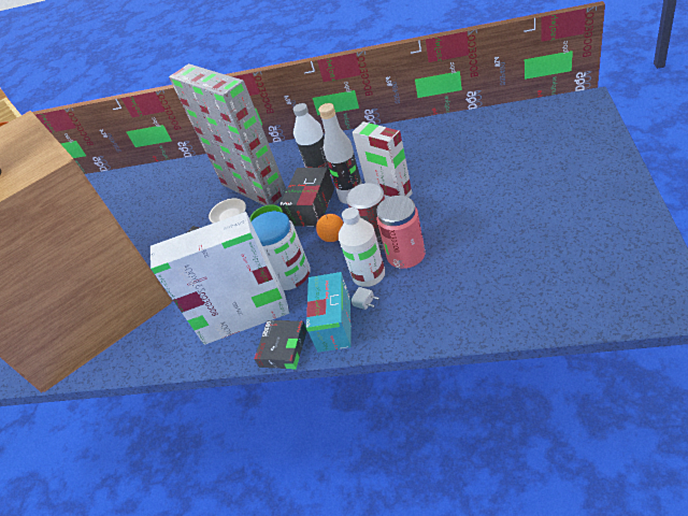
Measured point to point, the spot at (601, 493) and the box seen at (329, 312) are 3.1 feet apart.
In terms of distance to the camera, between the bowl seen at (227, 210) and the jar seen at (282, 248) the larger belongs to the bowl.
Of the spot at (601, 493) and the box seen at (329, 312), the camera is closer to the box seen at (329, 312).
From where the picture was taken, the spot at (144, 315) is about 3.9 feet away.
